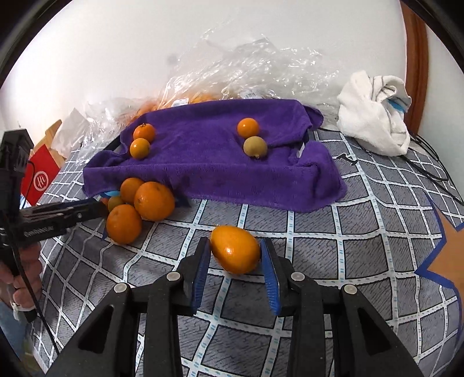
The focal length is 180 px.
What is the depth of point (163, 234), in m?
0.157
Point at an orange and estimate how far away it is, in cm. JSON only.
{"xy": [235, 250], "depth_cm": 10.8}
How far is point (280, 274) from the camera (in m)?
0.079
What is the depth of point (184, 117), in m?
0.326
